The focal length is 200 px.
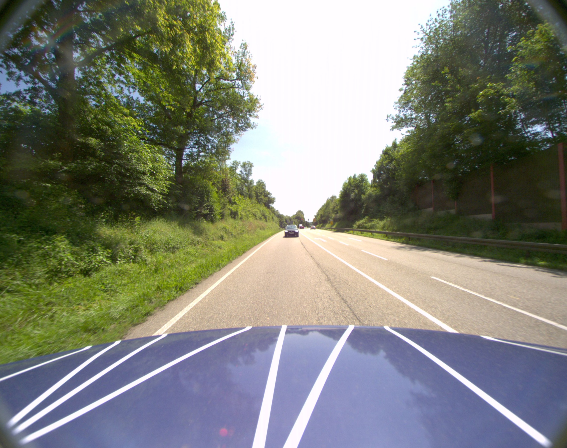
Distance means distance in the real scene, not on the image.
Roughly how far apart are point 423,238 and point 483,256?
698 centimetres

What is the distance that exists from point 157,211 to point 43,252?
7022 mm

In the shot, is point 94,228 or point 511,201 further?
point 511,201

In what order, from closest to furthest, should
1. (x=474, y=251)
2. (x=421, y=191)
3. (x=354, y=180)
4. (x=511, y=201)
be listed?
(x=474, y=251), (x=511, y=201), (x=421, y=191), (x=354, y=180)

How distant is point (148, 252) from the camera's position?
725 centimetres

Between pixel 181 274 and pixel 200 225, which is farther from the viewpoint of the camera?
pixel 200 225

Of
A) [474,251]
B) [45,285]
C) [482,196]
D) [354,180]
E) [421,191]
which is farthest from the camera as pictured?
[354,180]

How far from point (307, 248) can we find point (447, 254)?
7.30m

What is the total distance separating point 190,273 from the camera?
6.48 metres

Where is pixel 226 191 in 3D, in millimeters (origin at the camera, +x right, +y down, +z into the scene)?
(-8208, -4826, 28082)

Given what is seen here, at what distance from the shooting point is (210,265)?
7.96 m

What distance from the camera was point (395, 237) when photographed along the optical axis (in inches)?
758

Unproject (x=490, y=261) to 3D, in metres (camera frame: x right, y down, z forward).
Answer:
(8.37, 1.43, 8.08)

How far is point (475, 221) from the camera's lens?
1282 cm

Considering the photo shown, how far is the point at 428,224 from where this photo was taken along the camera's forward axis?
55.2ft

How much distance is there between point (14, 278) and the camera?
12.2 ft

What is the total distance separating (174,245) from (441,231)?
18.1 m

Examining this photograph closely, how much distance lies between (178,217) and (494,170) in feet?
66.6

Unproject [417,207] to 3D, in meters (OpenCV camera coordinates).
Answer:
(15.60, -2.23, 23.38)

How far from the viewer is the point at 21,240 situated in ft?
15.6

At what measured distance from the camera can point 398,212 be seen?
85.3ft

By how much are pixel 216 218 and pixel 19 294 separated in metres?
15.0
